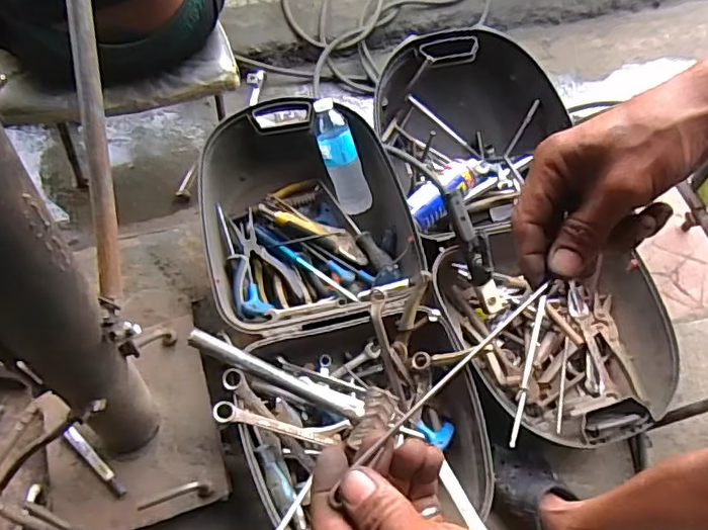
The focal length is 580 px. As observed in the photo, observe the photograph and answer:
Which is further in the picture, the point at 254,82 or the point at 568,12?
the point at 568,12

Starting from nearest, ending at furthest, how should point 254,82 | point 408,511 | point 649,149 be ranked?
point 408,511, point 649,149, point 254,82

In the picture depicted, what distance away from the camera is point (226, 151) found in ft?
3.374

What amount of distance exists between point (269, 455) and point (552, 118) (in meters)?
0.865

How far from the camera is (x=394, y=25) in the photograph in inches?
66.56

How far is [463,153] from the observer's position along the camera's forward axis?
3.845 ft

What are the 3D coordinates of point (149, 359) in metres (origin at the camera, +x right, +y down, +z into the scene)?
(-0.335, 0.155, 0.950)

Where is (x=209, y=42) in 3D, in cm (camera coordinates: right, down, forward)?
(-28.9, -44.5, 116.3)

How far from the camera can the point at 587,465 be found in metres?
1.019

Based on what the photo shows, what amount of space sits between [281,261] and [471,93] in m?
0.533

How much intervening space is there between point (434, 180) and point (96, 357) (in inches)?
28.16

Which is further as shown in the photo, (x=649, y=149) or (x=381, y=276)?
(x=381, y=276)

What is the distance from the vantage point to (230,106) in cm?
147.8

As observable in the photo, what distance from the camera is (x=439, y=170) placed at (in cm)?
112.5

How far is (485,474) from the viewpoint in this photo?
35.36 inches

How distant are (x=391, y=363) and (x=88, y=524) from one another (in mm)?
513

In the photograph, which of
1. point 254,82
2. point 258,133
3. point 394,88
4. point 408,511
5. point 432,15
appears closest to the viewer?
point 408,511

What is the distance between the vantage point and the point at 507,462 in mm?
952

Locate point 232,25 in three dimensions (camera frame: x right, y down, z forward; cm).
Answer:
(-32.2, -63.2, 153.4)

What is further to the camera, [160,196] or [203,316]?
[160,196]

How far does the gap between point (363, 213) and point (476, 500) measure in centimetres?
53.5

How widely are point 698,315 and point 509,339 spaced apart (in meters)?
0.441

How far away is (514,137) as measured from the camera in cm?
122.1
